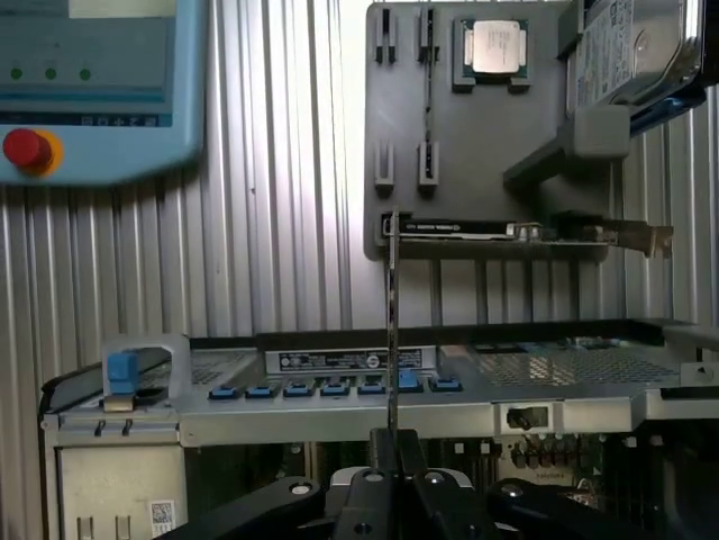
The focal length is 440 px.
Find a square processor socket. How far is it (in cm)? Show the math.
Pixel: (495, 44)
Endpoints: (464, 48), (526, 48)
Size in pixels = 526 - 464 = 62 px
Actual size: about 5.0 cm
Distance = focal length * actual size / size in pixels = 440 * 5.0 / 62 = 35.5 cm
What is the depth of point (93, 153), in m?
0.350
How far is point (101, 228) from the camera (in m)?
0.391
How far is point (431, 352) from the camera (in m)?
0.368
